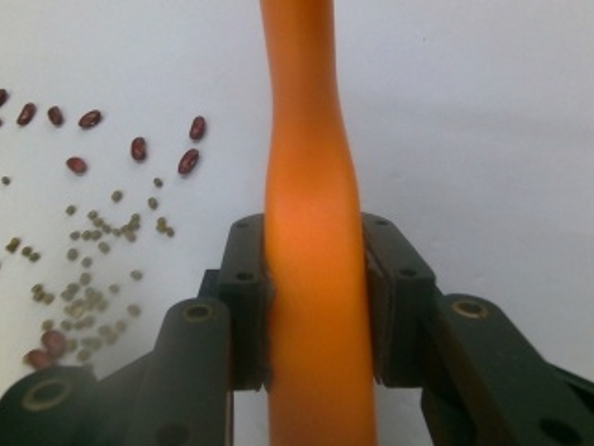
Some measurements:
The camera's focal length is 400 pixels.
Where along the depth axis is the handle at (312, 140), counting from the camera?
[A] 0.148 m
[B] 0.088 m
B
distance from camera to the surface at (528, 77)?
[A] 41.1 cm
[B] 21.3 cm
B
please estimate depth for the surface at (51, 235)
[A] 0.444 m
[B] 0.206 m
B
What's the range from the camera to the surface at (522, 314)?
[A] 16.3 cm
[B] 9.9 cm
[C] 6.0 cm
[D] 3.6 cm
A
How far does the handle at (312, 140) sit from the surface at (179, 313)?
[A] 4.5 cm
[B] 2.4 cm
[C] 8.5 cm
A
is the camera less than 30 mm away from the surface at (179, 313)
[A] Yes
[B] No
B
